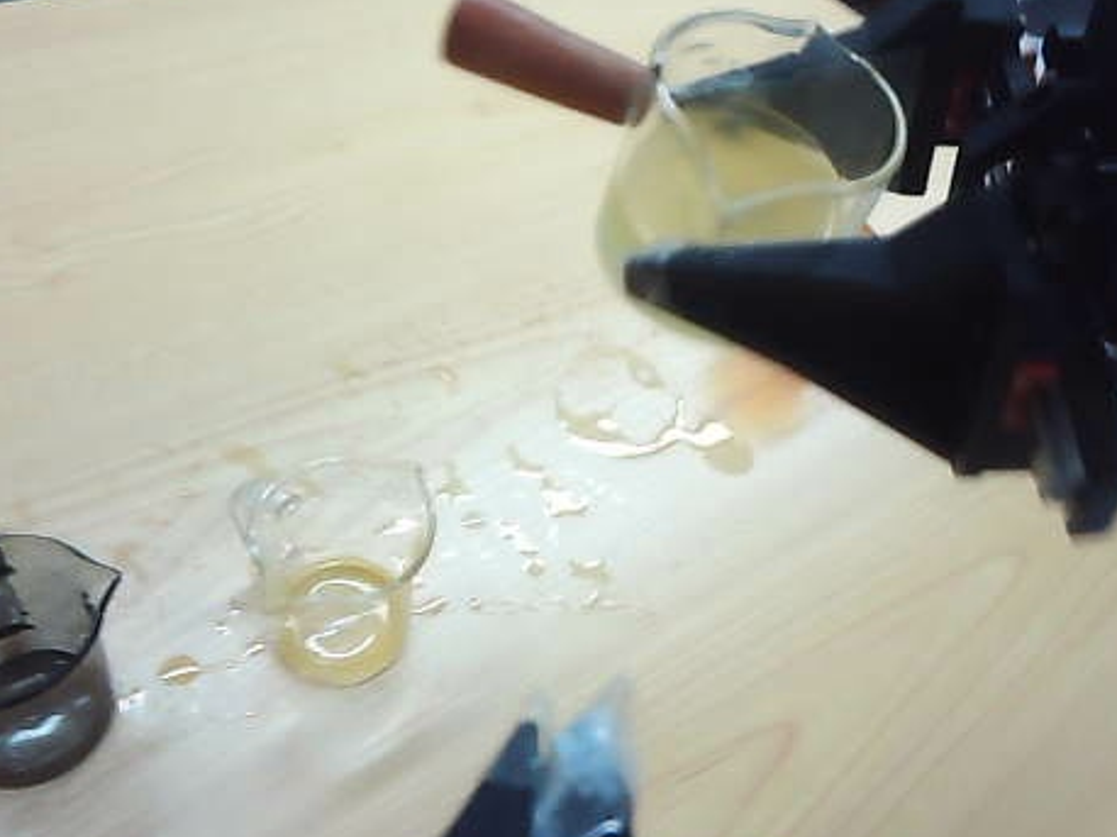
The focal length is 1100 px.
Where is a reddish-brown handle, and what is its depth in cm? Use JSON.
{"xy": [498, 40], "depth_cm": 24.7}
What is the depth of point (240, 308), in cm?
51.1
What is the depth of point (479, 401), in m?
0.503
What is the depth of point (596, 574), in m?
0.451
